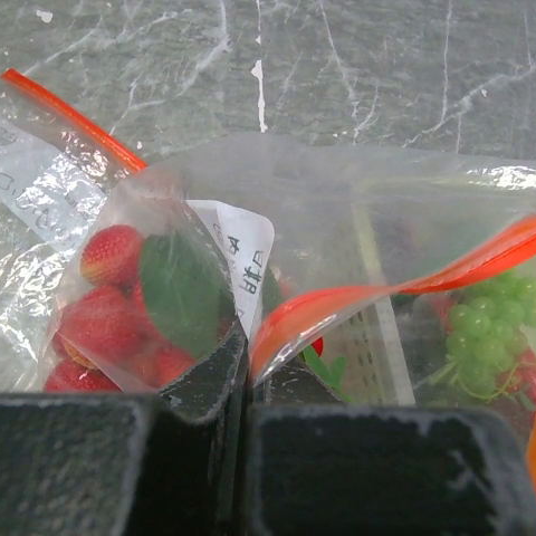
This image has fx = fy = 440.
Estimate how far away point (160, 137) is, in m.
0.345
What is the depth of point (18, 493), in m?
0.030
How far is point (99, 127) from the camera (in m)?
0.332
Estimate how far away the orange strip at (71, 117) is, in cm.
32.9
